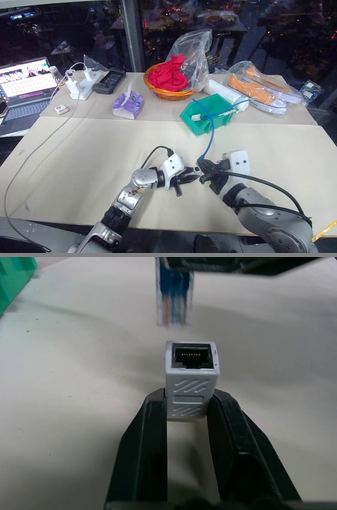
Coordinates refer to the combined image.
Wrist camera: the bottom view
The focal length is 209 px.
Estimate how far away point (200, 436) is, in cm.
9.8
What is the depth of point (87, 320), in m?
0.17
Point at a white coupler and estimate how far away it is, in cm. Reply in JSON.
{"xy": [190, 377], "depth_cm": 8.0}
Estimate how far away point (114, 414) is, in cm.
10.7
